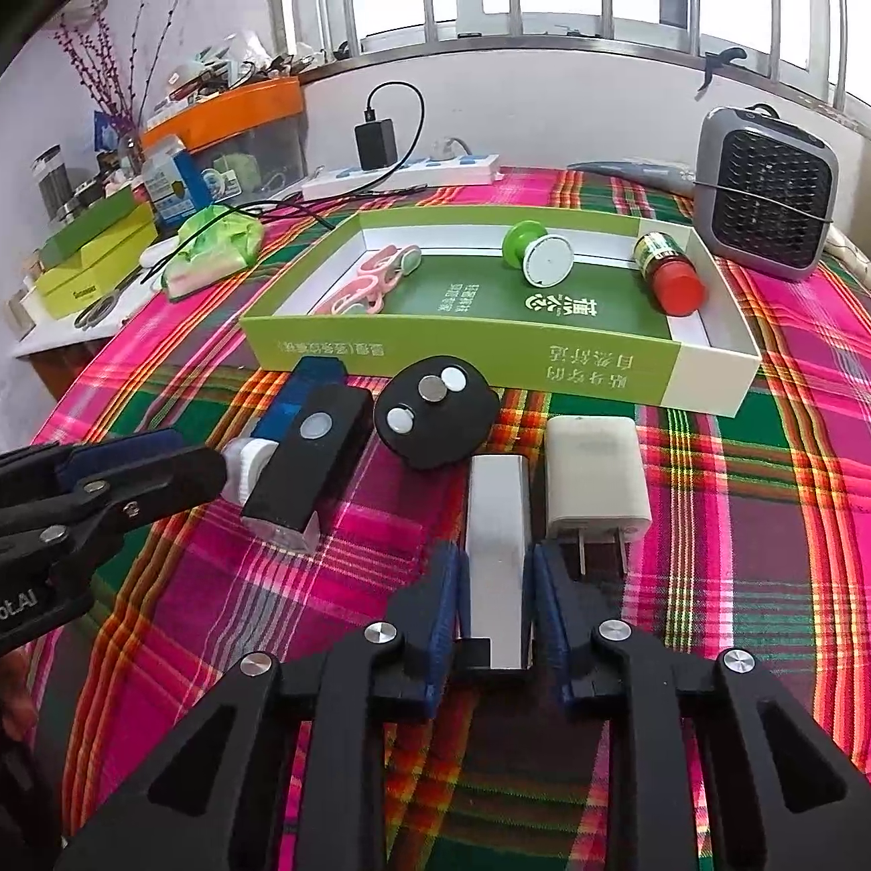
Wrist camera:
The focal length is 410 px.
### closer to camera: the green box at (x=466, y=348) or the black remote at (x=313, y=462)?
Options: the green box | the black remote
the black remote

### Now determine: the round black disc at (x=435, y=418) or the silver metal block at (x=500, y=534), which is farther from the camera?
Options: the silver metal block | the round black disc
the round black disc

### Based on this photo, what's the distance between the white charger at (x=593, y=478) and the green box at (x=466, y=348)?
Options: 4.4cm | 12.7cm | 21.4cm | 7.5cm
7.5cm

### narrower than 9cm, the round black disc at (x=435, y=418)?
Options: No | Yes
Yes

